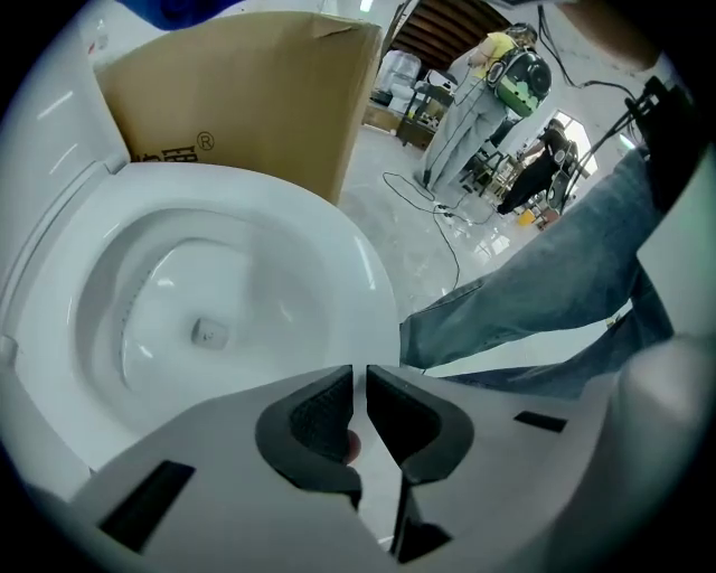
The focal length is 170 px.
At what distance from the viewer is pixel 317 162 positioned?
0.235 m

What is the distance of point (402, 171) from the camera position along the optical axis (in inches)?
55.18

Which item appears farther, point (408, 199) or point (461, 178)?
point (461, 178)

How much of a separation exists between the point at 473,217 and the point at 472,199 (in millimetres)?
493

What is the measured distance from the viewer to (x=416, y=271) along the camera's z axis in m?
0.872

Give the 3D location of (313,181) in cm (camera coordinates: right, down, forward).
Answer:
(-7.7, -17.9, 26.2)

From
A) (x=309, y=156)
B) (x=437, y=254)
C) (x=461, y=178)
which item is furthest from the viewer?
(x=461, y=178)

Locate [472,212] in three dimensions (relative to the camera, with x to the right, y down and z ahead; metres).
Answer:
(1.219, -0.778, 1.520)

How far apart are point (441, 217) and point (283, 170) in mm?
1303

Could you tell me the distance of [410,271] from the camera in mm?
856

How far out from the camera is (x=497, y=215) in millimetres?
1808

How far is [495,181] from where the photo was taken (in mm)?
1989

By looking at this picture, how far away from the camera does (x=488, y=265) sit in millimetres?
1144

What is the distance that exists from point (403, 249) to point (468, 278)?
1.631 feet

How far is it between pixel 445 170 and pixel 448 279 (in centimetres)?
107.0

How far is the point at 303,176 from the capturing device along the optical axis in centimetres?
25.1

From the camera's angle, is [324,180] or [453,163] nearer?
[324,180]

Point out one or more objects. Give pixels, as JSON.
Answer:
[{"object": "seat ring", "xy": [337, 259]}]
